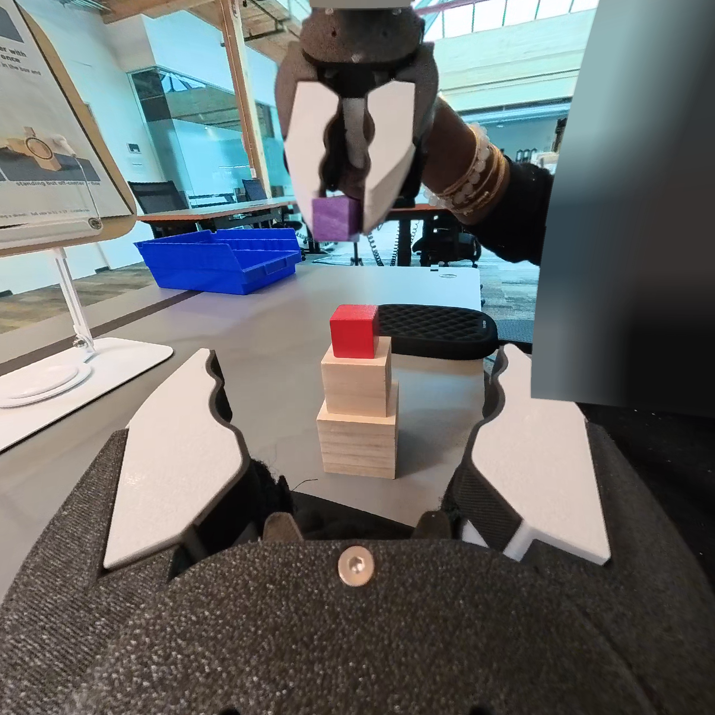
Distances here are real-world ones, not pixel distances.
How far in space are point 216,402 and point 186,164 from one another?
20.650 feet

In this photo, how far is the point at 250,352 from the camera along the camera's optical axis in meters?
0.39

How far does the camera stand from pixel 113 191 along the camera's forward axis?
1.178 feet

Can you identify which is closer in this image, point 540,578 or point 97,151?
point 540,578

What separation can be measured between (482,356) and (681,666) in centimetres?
31.5

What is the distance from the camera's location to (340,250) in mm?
4610

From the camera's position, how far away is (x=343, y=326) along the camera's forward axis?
171 millimetres

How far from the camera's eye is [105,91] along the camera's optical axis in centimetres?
406.6

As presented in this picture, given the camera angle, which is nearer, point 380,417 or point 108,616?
point 108,616

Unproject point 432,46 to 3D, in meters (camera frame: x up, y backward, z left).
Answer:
(0.183, -0.177, -0.044)

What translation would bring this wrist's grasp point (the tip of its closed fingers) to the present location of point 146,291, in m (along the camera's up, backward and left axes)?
(0.142, -0.540, 0.480)

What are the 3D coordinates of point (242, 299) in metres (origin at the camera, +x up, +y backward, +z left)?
(0.114, -0.592, 0.227)

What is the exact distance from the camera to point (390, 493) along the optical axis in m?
0.20

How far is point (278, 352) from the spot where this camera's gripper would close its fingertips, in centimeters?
26.0

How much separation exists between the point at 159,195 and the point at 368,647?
139.73 inches

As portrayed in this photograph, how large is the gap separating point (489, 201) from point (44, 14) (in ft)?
20.12

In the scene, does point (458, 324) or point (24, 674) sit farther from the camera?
point (458, 324)

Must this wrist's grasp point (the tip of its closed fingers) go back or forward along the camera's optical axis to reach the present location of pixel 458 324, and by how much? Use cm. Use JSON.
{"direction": "forward", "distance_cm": 23.0}

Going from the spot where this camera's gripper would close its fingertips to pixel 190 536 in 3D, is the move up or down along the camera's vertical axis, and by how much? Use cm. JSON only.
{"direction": "down", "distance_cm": 4.3}

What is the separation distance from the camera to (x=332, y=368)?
0.18 meters

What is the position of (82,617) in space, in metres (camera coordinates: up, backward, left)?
(-0.041, -0.048, 0.044)

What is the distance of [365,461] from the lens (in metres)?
0.20

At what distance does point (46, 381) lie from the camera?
13.04 inches

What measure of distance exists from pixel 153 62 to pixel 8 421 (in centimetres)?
612.6

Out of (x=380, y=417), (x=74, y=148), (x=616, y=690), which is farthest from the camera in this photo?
(x=74, y=148)

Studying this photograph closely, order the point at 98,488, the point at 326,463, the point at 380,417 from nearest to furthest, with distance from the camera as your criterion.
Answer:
the point at 98,488
the point at 380,417
the point at 326,463

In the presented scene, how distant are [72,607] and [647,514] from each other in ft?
0.35
